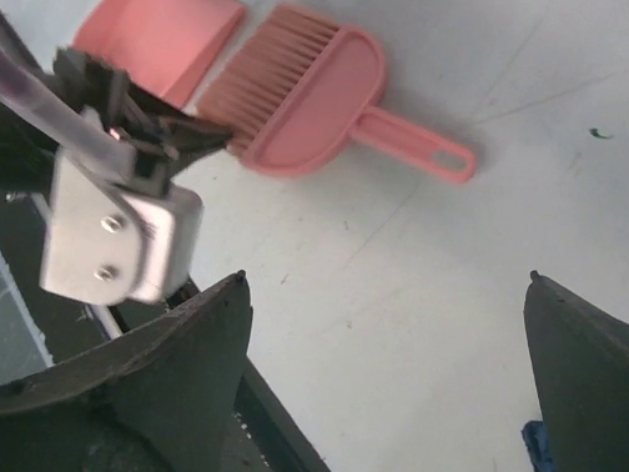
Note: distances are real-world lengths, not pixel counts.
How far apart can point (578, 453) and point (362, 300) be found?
23.7 cm

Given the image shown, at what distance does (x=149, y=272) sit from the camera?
0.201 meters

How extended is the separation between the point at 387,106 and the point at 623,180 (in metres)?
0.152

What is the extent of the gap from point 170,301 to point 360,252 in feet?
0.541

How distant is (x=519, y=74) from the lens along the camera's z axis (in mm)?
300

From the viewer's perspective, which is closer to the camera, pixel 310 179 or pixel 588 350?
pixel 588 350

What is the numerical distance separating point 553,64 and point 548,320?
0.223 m

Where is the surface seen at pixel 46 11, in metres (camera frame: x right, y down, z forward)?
(-0.269, -0.229, 0.585)

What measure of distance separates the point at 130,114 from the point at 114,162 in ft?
0.205

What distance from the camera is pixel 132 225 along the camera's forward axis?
0.636 ft

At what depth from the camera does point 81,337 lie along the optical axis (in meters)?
0.466

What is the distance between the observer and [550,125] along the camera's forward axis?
0.286 m

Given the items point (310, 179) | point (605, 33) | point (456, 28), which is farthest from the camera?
point (310, 179)

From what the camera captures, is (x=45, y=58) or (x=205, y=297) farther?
(x=45, y=58)

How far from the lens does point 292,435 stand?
13.82 inches

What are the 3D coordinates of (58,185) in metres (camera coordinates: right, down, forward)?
(-0.085, -0.017, 0.194)

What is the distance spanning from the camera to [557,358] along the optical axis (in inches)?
4.46

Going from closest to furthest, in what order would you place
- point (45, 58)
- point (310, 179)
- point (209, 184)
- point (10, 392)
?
1. point (10, 392)
2. point (310, 179)
3. point (209, 184)
4. point (45, 58)

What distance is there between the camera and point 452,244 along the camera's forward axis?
0.309m

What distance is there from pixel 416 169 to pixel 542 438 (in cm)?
16.8

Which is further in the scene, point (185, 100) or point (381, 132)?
point (185, 100)

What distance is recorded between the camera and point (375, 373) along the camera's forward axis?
0.325 metres

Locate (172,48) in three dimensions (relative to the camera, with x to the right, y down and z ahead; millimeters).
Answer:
(-117, -158, 469)
